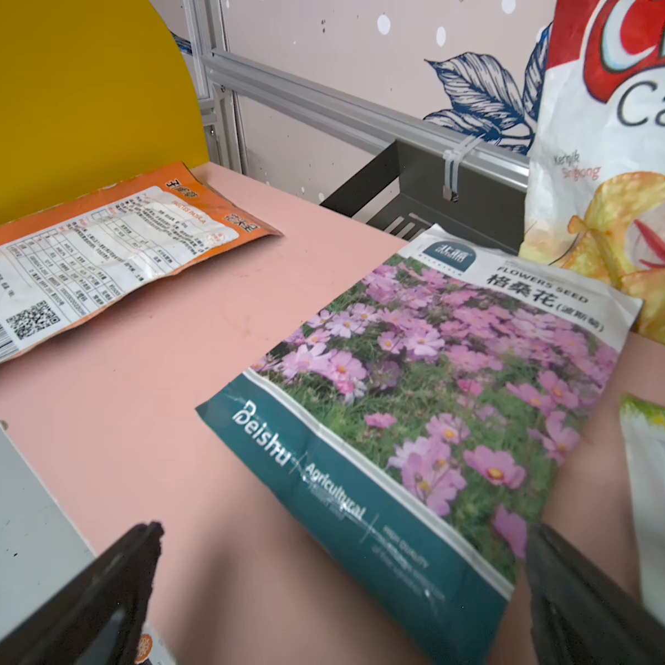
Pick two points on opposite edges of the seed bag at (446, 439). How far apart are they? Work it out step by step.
Actual size ≈ 11.2 cm
Edges: (262, 357), (551, 486)
Apparent size = √((551 - 262)² + (486 - 357)²) = 316 px
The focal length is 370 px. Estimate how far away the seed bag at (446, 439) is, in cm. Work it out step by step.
Distance from the camera = focal length · actual size / apparent size = 370 · 11.2 / 316 = 13.1 cm
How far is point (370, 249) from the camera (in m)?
0.22
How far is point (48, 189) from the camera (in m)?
0.23
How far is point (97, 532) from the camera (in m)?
0.11
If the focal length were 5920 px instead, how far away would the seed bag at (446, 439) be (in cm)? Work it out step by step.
Distance from the camera = focal length · actual size / apparent size = 5920 · 11.2 / 316 = 209.8 cm
